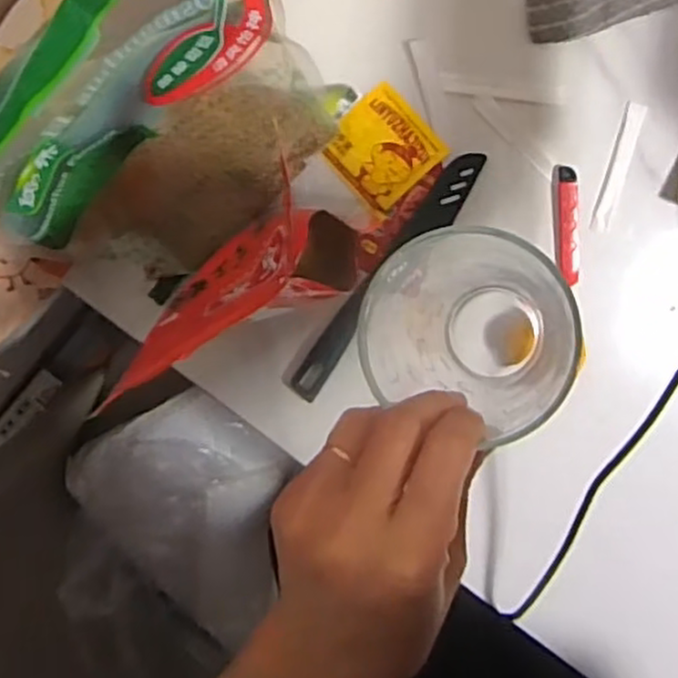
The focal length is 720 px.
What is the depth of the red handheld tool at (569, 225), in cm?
48.7
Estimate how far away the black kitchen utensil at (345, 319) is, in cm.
48.4
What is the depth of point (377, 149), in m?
0.474
